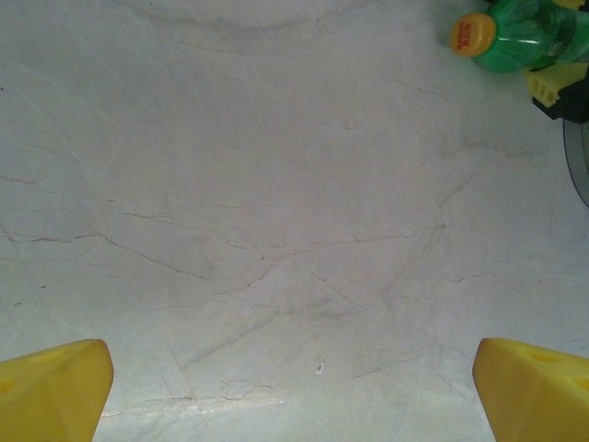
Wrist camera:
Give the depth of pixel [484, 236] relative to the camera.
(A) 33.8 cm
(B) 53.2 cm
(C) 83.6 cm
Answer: A
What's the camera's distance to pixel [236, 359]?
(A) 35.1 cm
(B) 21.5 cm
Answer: B
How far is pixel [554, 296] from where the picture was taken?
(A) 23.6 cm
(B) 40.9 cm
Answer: B
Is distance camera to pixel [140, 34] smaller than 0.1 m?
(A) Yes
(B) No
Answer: B
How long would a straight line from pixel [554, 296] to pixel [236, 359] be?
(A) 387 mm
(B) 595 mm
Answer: A
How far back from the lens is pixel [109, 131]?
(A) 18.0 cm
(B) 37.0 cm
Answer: A
